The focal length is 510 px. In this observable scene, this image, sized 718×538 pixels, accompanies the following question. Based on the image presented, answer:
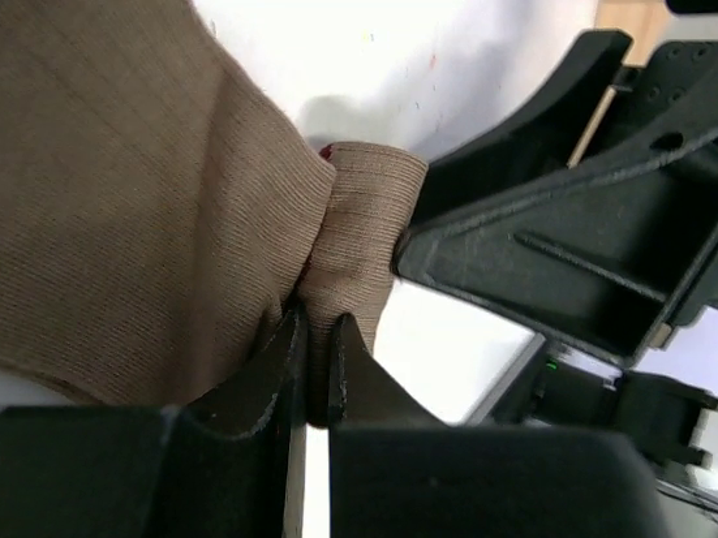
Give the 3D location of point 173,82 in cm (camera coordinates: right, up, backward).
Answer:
(-4.0, 4.0, -10.7)

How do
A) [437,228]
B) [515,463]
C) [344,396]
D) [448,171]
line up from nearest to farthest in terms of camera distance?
[515,463], [344,396], [437,228], [448,171]

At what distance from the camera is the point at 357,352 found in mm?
108

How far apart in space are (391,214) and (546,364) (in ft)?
1.350

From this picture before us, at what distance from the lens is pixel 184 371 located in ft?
0.433

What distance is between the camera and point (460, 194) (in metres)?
0.185

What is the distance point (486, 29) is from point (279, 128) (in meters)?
0.144

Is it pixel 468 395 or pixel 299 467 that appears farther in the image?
pixel 468 395

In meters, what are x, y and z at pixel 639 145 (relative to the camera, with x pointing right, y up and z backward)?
(0.077, 0.034, -0.141)

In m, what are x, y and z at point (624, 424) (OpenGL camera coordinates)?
(0.223, -0.130, -0.432)

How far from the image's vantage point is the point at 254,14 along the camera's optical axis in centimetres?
12.2

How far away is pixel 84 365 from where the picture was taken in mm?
107

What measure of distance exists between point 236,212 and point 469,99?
0.148 metres

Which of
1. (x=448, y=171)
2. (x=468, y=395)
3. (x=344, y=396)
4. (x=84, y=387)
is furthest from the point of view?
(x=468, y=395)

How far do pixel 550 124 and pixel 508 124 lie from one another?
0.015 metres

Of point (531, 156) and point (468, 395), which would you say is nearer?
point (531, 156)

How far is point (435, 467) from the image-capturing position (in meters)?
0.033

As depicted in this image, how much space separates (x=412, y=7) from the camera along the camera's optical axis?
0.176m

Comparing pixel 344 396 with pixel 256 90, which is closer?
pixel 344 396

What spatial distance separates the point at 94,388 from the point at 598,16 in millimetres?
396

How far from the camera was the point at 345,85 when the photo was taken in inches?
6.23

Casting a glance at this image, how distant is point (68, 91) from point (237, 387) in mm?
62

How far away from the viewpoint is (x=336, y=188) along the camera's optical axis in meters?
0.145
